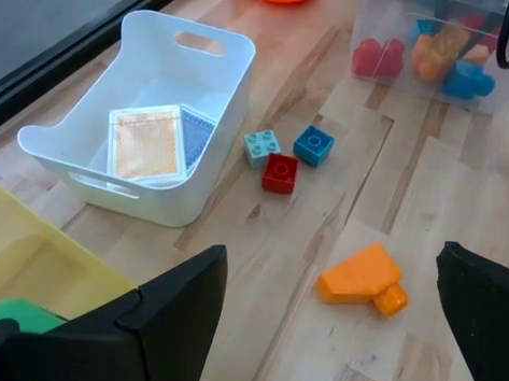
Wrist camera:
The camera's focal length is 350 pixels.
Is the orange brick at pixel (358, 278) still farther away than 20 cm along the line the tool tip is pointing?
no
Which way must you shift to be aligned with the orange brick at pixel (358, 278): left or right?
right
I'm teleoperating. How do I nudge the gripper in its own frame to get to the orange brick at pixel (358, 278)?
3.9 cm to the right, 10.7 cm down, 15.2 cm forward
